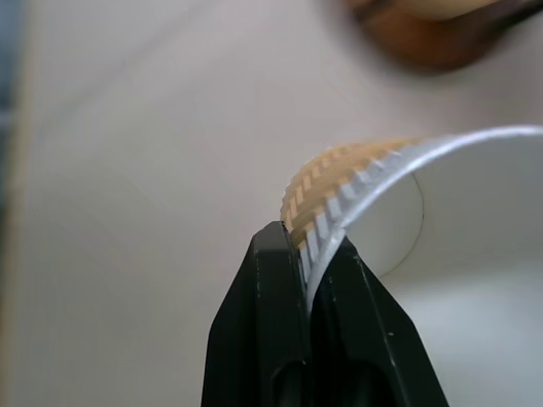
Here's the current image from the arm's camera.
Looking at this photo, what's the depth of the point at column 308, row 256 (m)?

0.071 m

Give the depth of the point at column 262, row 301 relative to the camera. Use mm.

63 mm

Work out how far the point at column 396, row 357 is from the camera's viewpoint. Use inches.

2.4 in

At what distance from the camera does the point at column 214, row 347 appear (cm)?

6.3 cm

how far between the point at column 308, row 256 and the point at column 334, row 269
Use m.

0.005 m

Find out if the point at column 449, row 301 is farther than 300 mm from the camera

nope

